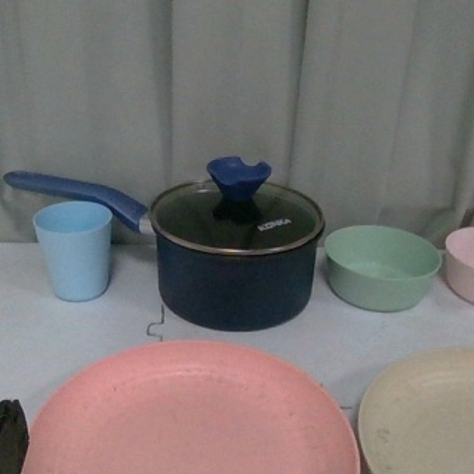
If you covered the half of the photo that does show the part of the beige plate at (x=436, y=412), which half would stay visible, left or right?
left
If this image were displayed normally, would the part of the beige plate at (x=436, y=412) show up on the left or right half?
right
